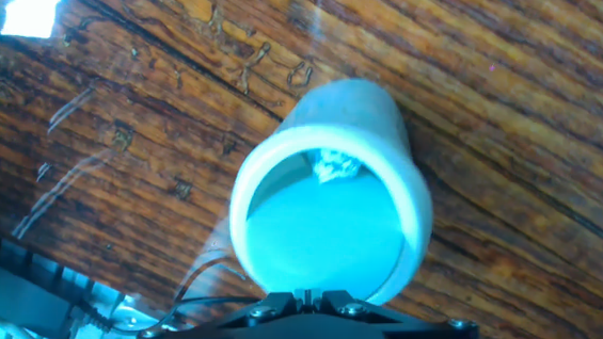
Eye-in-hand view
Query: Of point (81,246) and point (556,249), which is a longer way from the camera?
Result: Point (81,246)
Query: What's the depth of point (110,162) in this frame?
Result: 49.6 centimetres
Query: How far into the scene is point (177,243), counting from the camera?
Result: 53.4 centimetres
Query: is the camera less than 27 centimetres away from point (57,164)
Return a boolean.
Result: False
